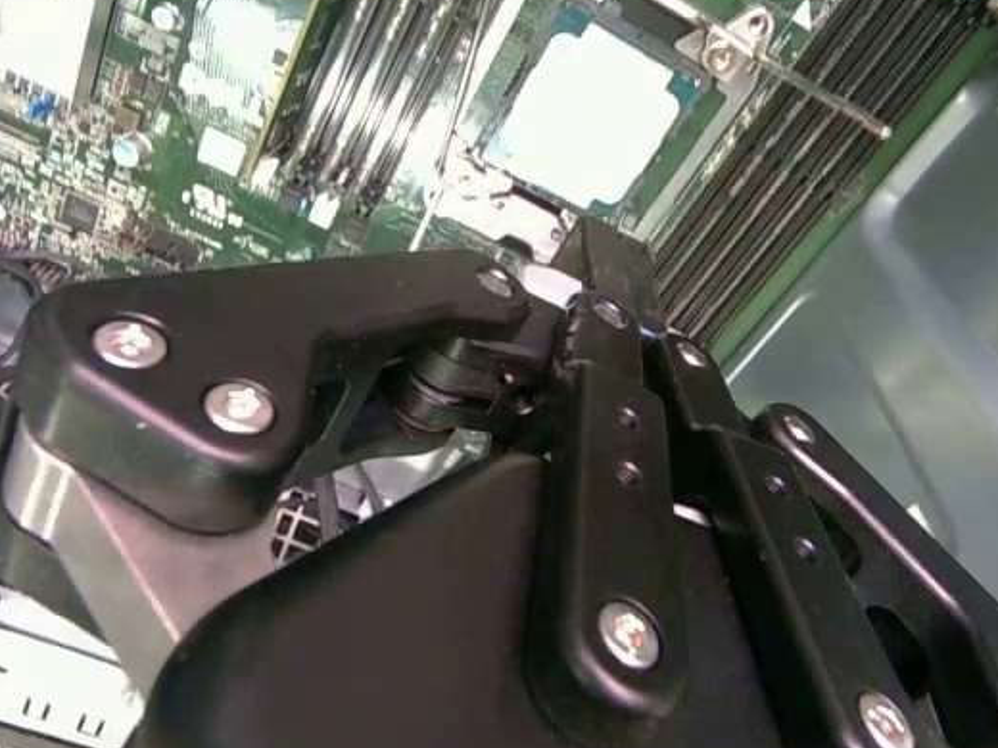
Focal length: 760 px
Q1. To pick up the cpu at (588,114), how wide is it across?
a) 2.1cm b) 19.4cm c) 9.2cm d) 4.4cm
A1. d

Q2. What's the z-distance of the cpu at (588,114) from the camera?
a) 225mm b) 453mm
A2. a

